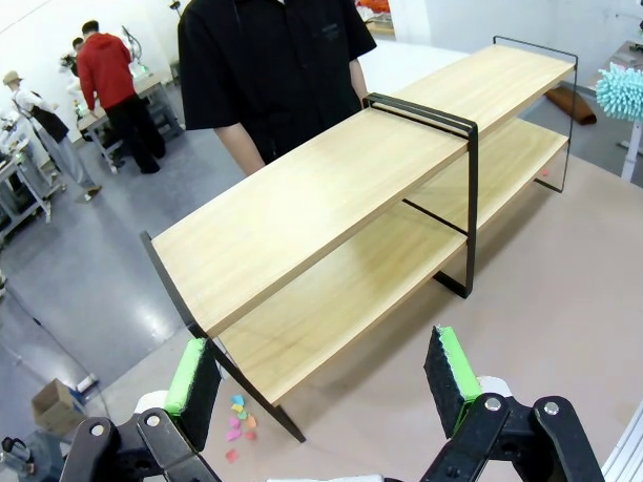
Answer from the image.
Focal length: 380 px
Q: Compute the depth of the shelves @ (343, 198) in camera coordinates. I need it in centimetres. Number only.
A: 43.1
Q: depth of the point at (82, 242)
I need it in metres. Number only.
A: 2.840
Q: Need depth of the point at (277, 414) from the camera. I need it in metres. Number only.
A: 0.478
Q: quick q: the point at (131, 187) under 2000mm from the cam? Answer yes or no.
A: No.
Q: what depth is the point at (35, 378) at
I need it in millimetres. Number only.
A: 1872
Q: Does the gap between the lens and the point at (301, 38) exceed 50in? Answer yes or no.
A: No.
